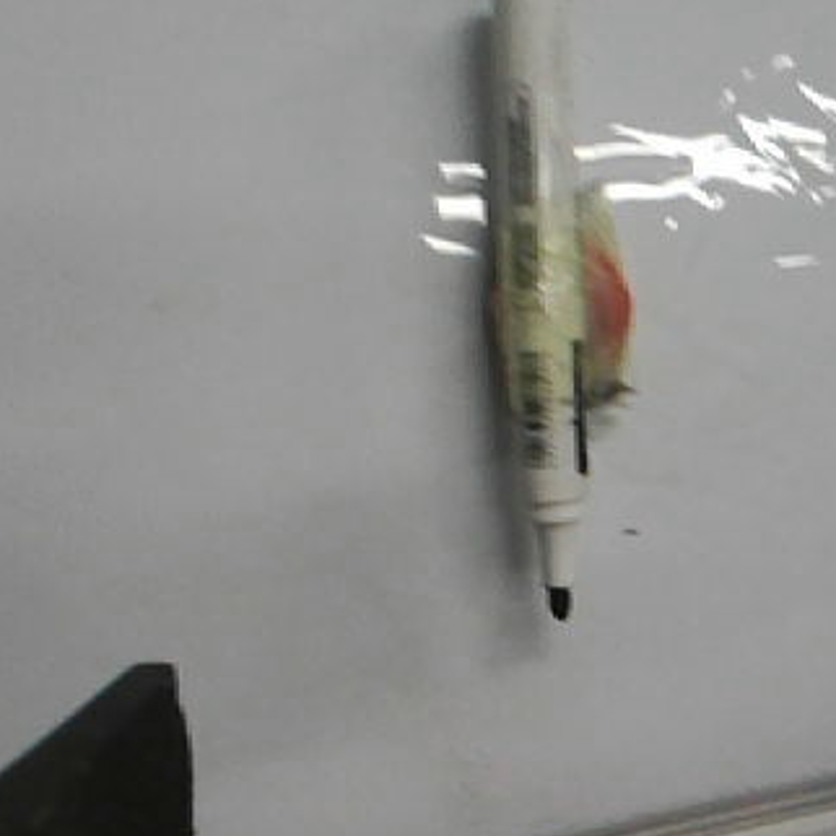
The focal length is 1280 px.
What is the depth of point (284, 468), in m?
0.270
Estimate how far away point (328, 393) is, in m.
0.268
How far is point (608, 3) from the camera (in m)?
0.264
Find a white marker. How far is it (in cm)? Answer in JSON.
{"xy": [538, 305], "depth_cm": 24.7}
